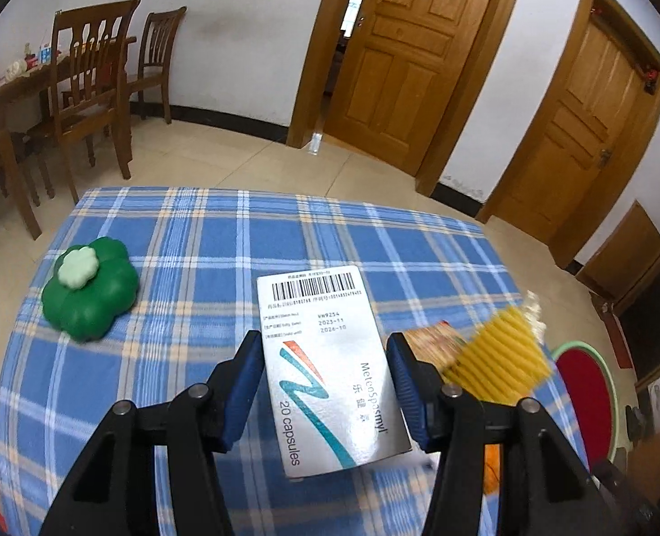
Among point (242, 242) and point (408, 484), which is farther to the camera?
point (242, 242)

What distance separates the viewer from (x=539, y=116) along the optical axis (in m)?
1.082

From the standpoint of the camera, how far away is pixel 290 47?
1218 millimetres

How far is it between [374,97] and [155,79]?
1.510 metres

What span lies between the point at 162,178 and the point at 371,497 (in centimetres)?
151.0

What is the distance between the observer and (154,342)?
0.165 metres

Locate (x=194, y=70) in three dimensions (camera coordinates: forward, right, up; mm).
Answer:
(1370, -928, 1348)

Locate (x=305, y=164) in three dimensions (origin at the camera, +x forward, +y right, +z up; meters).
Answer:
(1.564, -0.143, 0.618)

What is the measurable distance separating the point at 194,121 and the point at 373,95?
51.42 inches

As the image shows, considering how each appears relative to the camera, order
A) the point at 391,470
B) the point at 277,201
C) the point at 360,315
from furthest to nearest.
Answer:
the point at 277,201 → the point at 391,470 → the point at 360,315

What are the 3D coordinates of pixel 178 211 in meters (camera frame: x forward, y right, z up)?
(0.258, -0.160, 0.060)

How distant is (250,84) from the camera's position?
1425 mm

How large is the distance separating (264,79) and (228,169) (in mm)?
650

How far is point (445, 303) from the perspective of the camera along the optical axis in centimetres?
26.1

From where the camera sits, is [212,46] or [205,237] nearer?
[205,237]

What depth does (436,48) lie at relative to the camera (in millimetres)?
1206

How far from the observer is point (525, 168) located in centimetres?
149.8

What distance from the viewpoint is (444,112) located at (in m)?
1.423

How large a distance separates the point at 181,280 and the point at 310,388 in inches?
6.31

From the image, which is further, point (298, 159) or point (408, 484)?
point (298, 159)

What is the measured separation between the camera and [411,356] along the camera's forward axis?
9.6 centimetres

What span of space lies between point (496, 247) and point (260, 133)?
1.700 metres

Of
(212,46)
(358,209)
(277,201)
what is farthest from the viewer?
(212,46)
